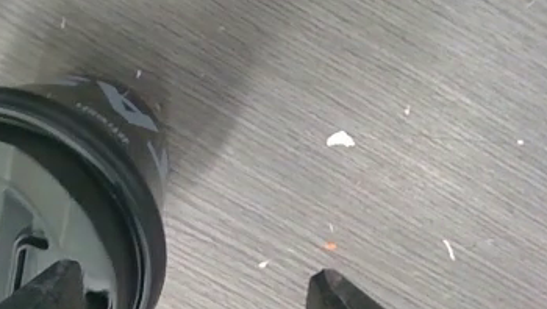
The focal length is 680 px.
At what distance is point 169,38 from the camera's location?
0.260 metres

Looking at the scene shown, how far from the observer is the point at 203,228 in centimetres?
28.4

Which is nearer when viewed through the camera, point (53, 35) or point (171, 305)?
point (53, 35)

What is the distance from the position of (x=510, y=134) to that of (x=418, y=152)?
3.5 cm

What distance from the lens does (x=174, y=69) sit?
26.3cm

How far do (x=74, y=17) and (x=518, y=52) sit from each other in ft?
0.546

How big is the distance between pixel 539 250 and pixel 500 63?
0.080 metres

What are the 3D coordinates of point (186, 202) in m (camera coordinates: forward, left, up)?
(0.280, 0.037, -0.020)

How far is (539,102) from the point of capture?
26.5cm

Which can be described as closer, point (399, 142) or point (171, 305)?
point (399, 142)

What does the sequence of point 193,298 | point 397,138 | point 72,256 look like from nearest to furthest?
1. point 72,256
2. point 397,138
3. point 193,298

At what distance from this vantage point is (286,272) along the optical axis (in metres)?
0.289

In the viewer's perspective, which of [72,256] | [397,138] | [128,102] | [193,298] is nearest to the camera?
[72,256]

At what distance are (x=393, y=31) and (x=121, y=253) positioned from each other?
139 mm

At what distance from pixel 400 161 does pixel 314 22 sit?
6.4 centimetres

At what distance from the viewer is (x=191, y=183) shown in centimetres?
27.7

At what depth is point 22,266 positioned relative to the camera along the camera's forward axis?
0.172m

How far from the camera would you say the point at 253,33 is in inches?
10.19

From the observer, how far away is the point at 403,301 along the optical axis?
29.2cm

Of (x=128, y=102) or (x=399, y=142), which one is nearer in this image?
(x=128, y=102)

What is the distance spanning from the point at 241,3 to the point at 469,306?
15.8 centimetres

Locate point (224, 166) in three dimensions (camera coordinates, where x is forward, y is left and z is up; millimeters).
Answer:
(275, 21, -5)

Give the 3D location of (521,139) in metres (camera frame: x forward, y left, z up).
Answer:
(0.270, -0.094, 0.005)
